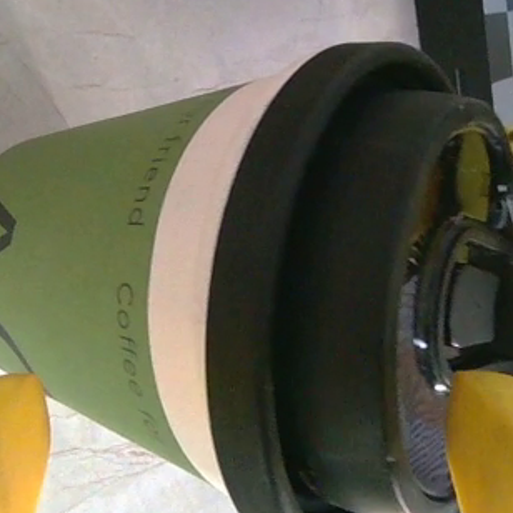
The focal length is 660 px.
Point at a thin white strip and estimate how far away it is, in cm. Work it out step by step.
Pixel: (195, 199)
Edge pixels: (176, 437), (238, 91)
Size in pixels = √((238 − 176)² + (437 − 91)²) = 352 px
Real size ≈ 5.6 cm
Depth = focal length × real size / size in pixels = 660 × 5.6 / 352 = 10.5 cm
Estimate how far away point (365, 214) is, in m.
0.089
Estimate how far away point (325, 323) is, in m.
0.086
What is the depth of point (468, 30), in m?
0.375
